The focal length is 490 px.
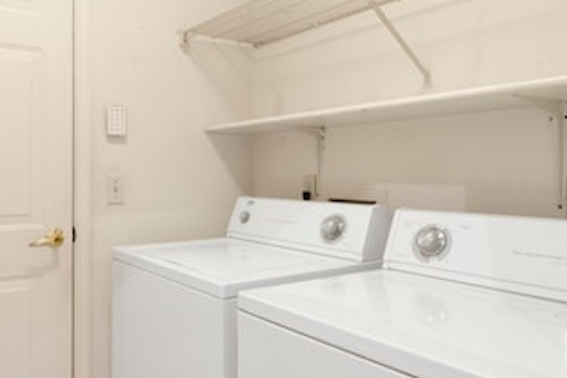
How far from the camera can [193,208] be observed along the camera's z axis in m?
2.17

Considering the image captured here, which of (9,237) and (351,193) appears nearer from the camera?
(9,237)

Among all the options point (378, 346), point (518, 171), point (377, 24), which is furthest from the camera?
point (377, 24)

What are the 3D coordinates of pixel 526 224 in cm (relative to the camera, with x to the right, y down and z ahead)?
(57, 8, 135)

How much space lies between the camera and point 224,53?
2.30m

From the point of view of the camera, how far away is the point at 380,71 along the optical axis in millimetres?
1927

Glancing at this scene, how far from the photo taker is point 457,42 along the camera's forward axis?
1728mm

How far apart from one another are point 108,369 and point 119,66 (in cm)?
123

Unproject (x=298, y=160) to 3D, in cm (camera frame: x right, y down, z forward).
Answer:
(5, -13, 223)

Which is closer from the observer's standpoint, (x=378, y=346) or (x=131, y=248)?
(x=378, y=346)

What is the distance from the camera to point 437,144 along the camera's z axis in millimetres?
1793

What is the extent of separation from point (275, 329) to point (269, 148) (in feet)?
4.42

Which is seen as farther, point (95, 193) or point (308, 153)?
point (308, 153)

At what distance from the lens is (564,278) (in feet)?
4.06

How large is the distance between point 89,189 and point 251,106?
0.94 m

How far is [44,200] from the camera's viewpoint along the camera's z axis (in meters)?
1.72

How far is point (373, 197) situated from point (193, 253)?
72 cm

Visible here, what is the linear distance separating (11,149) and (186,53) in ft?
2.87

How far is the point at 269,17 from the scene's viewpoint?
2086 mm

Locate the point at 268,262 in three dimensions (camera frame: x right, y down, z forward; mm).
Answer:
(-62, 229, 1577)

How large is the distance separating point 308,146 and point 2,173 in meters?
1.25

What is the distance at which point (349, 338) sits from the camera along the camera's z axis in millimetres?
965

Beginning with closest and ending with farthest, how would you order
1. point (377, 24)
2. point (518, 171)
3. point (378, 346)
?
point (378, 346), point (518, 171), point (377, 24)
